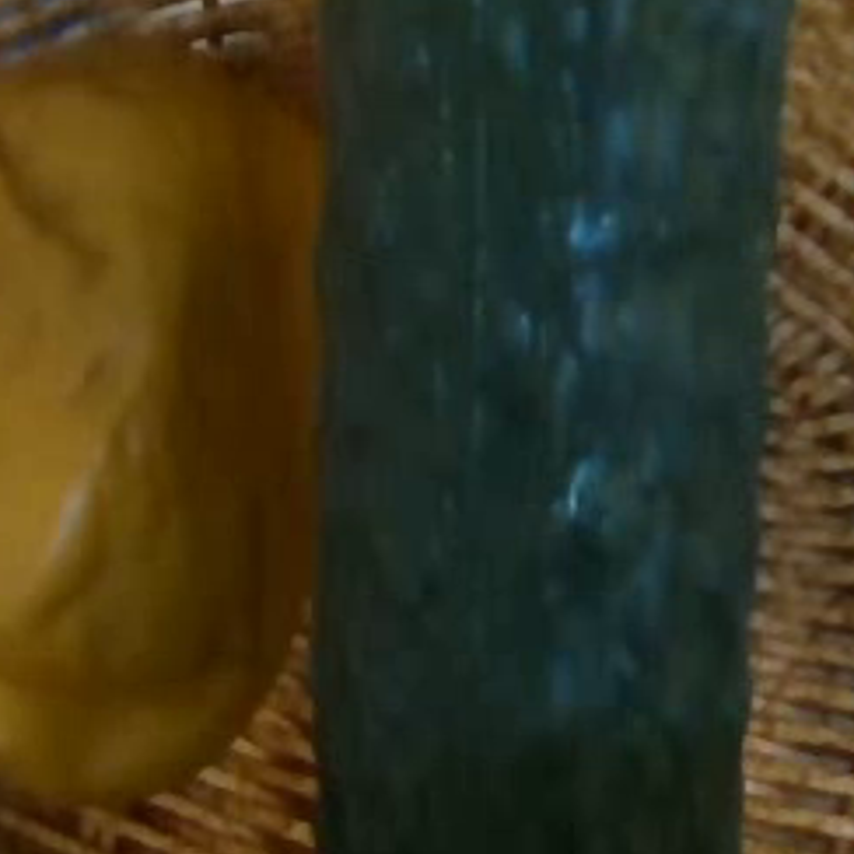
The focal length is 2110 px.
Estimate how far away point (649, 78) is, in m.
0.163
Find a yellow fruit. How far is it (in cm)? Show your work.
Location: (75, 309)
Edges: (59, 799), (74, 51)
Span in pixels = sqrt((74 - 59)**2 + (799 - 51)**2) = 748 px
Real span ~ 8.6 cm
Depth = focal length * real span / span in pixels = 2110 * 8.6 / 748 = 24.3 cm
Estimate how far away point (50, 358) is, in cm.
22.2
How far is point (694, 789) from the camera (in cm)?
17.0
